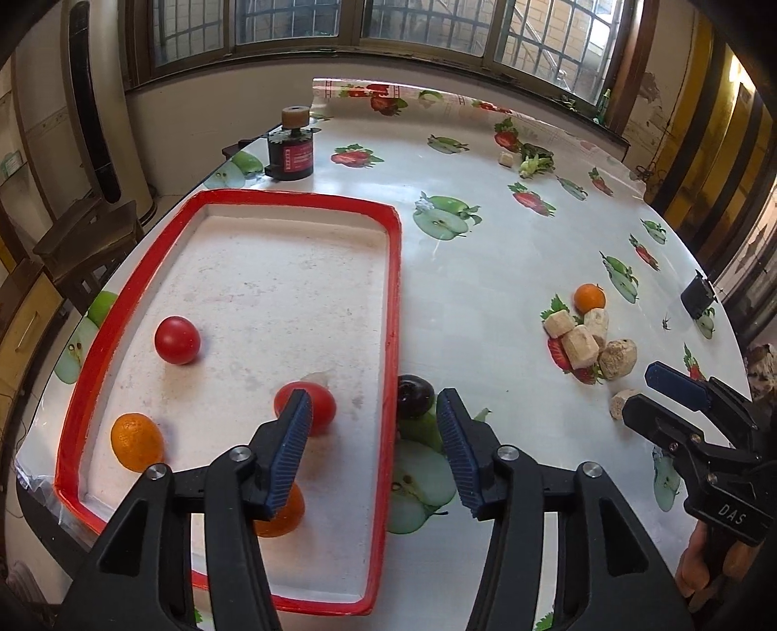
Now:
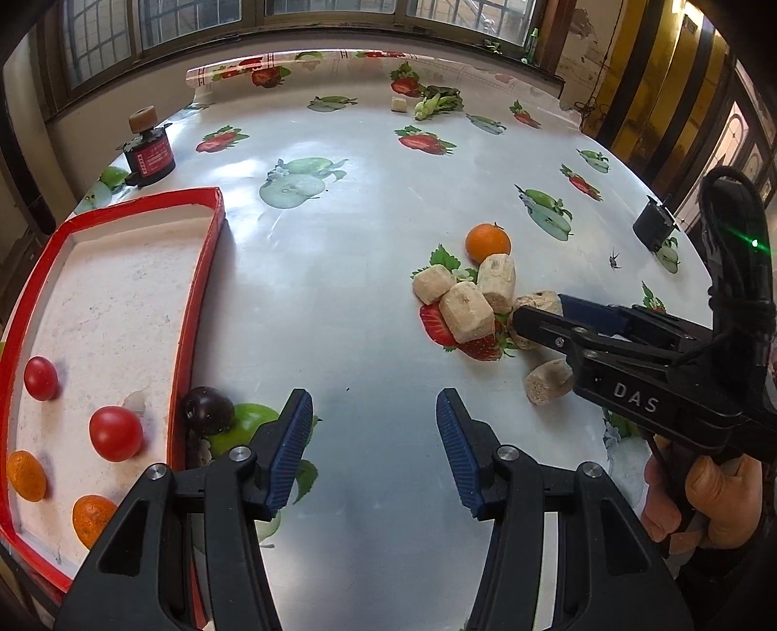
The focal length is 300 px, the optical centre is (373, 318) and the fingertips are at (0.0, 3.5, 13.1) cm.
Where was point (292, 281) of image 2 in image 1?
[458, 303]
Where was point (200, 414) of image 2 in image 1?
[417, 398]
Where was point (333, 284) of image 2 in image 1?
[489, 312]
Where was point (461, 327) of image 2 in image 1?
[579, 357]
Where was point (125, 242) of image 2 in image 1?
[276, 229]
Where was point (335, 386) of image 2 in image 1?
[499, 387]
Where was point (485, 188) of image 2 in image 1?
[580, 251]
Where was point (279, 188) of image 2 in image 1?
[430, 219]
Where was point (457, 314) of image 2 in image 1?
[577, 347]
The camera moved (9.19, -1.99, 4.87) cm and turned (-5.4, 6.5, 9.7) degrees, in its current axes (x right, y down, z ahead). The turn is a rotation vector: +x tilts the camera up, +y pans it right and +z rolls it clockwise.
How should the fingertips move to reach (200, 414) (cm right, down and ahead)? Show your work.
Same point in image 1: (417, 398)
Lens distortion: too large to triangulate
Depth by eye ~ 11.8 cm
Right of the camera ~ -8.1 cm
Down from the camera ~ 4.5 cm
From the fingertips = (right, down, depth) - fingertips = (-8.1, 4.5, 11.8) - (0.0, 3.5, 13.1) = (-8.1, 1.0, -1.3) cm
Between the fingers? no
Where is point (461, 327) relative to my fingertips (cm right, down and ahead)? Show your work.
Same point in image 1: (579, 357)
Lens distortion: too large to triangulate
Depth by eye ~ 16.4 cm
Right of the camera ~ 5.0 cm
Down from the camera ~ 0.5 cm
From the fingertips = (right, down, depth) - fingertips = (5.0, 0.5, 16.4) - (0.0, 3.5, 13.1) = (5.0, -3.0, 3.3) cm
Between the fingers? no
